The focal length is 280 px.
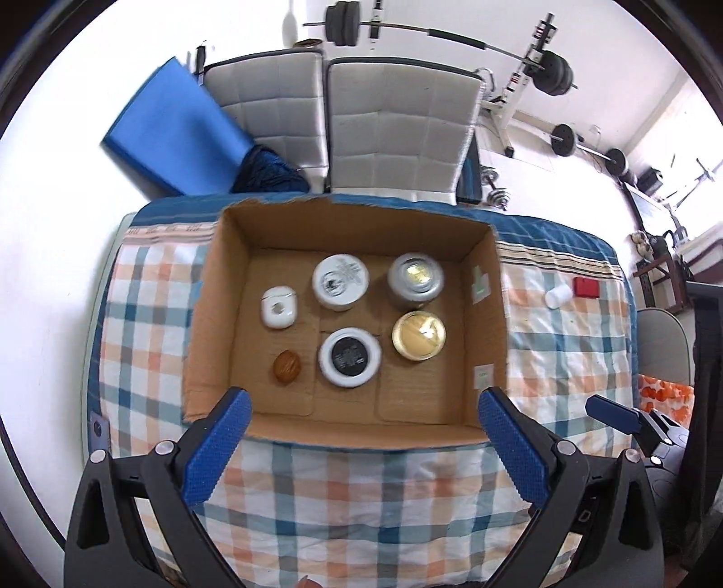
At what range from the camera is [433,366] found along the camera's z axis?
35.9 centimetres

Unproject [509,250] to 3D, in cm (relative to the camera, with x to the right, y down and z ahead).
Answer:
(24.6, -9.5, 41.3)

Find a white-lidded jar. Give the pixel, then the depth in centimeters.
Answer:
[340,282], 34.5 centimeters

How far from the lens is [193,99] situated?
0.464 metres

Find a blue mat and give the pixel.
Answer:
[176,136]

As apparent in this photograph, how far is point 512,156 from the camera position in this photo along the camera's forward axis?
4.873 ft

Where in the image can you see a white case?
(279,308)

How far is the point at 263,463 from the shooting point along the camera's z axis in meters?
0.311

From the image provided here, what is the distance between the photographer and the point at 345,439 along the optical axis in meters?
0.249

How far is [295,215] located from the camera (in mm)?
316

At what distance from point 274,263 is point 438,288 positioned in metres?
0.232

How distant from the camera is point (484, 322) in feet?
1.047

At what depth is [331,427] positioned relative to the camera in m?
0.302

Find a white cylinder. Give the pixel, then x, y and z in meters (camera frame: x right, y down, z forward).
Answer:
(557, 296), at (0.317, -0.017, 0.370)

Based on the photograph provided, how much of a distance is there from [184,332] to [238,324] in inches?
3.83

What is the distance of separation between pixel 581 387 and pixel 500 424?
432mm

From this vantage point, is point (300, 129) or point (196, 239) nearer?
point (196, 239)

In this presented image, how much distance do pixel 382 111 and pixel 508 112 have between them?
1583 millimetres

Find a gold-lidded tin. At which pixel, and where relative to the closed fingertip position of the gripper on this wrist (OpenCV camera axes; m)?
(419, 335), offset (0.072, 0.000, 0.210)

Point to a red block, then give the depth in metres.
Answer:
(586, 287), 0.389 metres

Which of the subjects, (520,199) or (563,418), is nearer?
(563,418)

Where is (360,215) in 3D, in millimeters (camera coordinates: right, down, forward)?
(-2, -109, 316)

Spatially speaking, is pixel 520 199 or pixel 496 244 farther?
pixel 520 199
